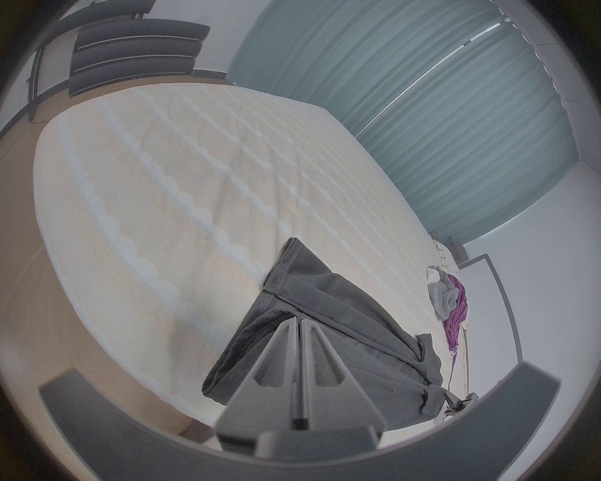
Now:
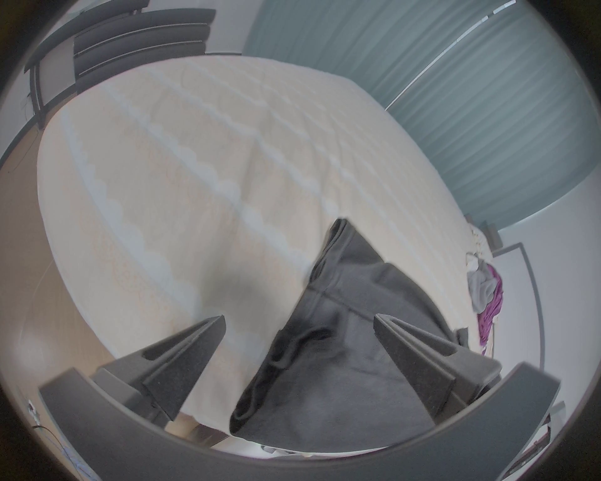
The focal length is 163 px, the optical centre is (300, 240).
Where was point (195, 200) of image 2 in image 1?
[178, 222]
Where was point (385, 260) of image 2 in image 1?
[333, 271]
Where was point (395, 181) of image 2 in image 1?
[351, 205]
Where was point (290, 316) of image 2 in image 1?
[247, 312]
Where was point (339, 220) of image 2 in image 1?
[290, 239]
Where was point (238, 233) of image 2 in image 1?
[210, 248]
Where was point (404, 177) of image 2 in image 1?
[361, 201]
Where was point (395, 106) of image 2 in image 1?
[363, 133]
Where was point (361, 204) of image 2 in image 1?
[314, 226]
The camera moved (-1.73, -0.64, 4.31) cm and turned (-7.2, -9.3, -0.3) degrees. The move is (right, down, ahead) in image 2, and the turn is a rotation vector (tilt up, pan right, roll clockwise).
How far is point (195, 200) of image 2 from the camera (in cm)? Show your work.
Match in image 1: (178, 222)
Lens distortion: too large to triangulate
Depth by eye ≈ 11.2 cm
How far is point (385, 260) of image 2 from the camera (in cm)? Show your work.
Match in image 1: (333, 271)
Lens distortion: too large to triangulate
Depth by eye ≈ 19.8 cm
